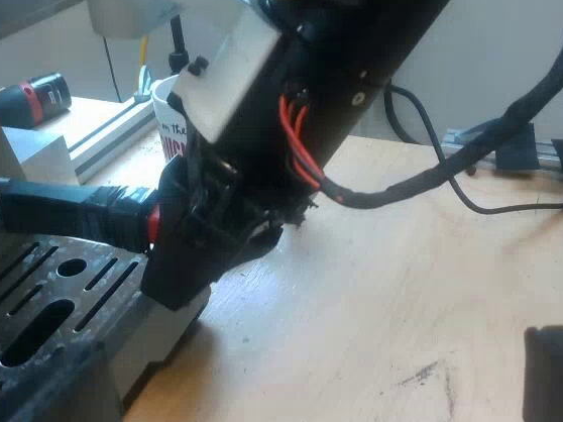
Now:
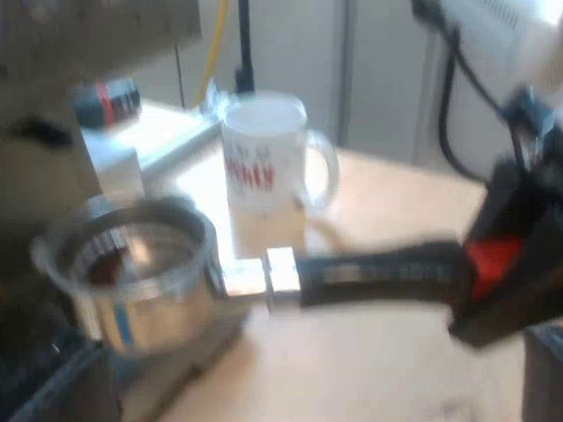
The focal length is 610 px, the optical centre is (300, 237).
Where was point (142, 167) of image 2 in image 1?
[74, 157]
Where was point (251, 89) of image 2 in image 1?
hidden
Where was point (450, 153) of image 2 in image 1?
[397, 125]
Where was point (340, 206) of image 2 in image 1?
hidden
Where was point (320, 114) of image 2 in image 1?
hidden
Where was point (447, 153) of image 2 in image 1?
[394, 125]
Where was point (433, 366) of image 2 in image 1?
[396, 326]
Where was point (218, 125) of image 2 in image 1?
[151, 105]
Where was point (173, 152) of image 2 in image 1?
[106, 140]
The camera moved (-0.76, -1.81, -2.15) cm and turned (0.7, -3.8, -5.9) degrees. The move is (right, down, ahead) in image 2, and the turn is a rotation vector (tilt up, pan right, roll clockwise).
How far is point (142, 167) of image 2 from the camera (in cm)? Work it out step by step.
In image 1: (74, 157)
Lens distortion: small
With the camera's turn undone = (74, 157) rotated by (-0.7, 3.8, 5.9) degrees = (128, 146)
Disparity in y = 146 - 167 = -21 px
Pixels from centre = 146 - 237 = -91 px
Depth = (focal length * move down - pixels from centre * move ahead) / disparity = (610 * (-1.81) - (-91) * (-2.15)) / (-21) = (-1104.1 - 195.65) / (-21) = -1299.75 / (-21) = 61.9 cm
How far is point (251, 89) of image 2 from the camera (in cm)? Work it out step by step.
In image 1: hidden, so can't triangulate
Depth ≈ 118.3 cm
